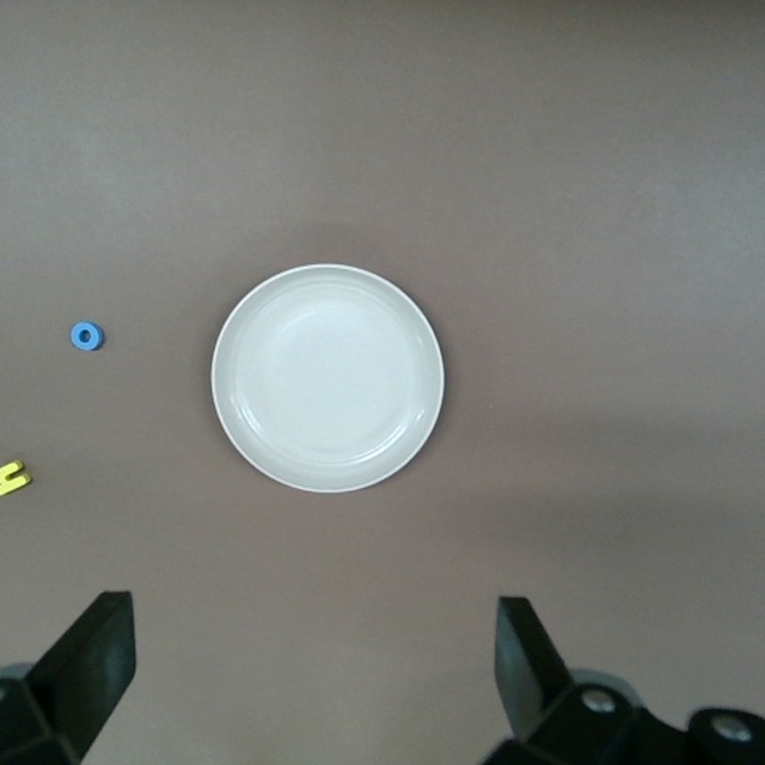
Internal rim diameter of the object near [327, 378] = 187 millimeters
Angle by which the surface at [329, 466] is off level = 22 degrees
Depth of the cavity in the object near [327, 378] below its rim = 18 millimeters
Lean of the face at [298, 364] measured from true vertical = 88 degrees
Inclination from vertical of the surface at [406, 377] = 71 degrees
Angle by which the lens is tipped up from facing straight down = 10 degrees
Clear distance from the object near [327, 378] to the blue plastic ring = 104 millimeters
